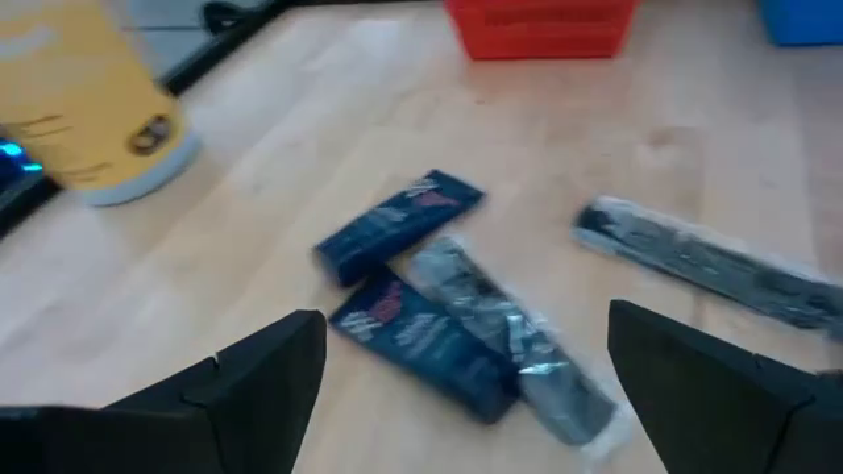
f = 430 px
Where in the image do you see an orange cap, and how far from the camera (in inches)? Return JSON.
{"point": null, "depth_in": null}
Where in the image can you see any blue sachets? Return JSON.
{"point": [401, 285]}
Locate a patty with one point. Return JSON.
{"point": null}
